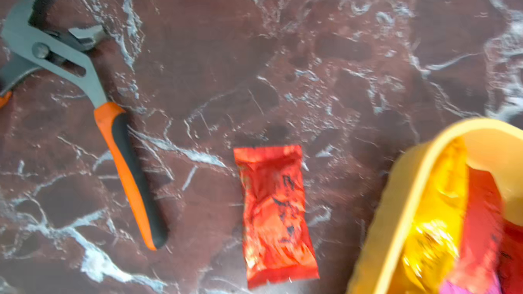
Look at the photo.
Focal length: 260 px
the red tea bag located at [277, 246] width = 4.5 centimeters
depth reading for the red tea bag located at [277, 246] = 18.9 centimeters
